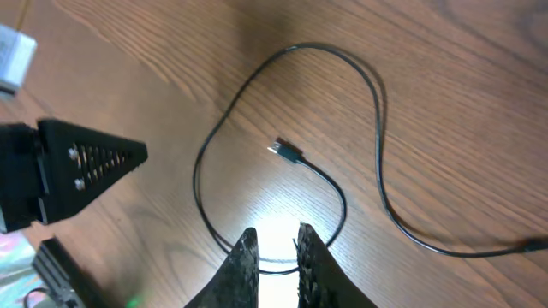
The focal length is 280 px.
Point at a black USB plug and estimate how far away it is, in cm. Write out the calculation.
Position in the image: (282, 148)
Endpoints: (273, 143), (302, 159)
Apparent size = √((302 - 273)² + (159 - 143)²) = 33 px
Real size ≈ 4.2 cm
Depth = focal length · real size / apparent size = 280 · 4.2 / 33 = 35.6 cm
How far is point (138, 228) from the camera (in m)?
0.450
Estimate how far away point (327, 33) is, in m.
0.334
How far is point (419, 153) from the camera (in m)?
0.292
